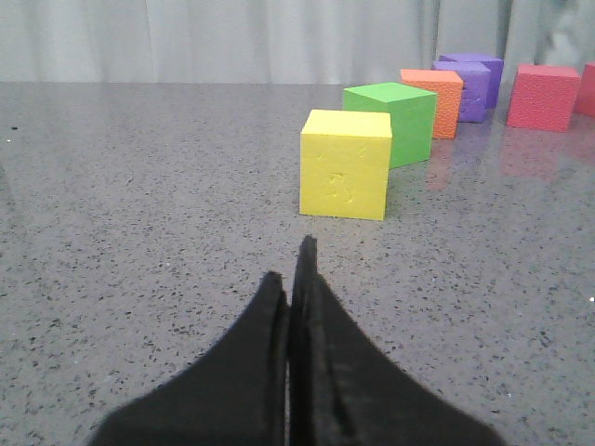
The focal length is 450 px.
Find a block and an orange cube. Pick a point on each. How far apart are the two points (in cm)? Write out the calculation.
Block: pixel (346, 144), depth ~ 30.1 cm
Orange cube: pixel (444, 83), depth ~ 45.9 cm
Difference across the image ~ 14.1 cm
Depth difference = 45.9 - 30.1 = 15.8 cm
Distance = sqrt(difference across the image**2 + depth difference**2) = sqrt(14.1**2 + 15.8**2) = 21.2 cm
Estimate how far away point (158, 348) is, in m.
0.209
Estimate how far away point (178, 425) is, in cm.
5.6
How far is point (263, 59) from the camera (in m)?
0.726
